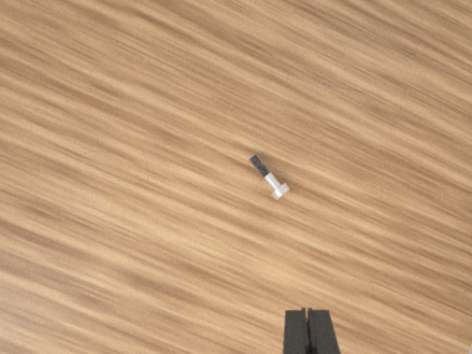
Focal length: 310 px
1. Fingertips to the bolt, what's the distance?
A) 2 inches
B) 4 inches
B)
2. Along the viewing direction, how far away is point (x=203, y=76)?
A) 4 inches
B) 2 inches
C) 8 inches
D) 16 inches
C)
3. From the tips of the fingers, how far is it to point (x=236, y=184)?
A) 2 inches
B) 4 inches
B)
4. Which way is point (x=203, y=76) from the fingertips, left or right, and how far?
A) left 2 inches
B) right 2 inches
A)
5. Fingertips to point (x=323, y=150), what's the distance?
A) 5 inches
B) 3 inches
A)
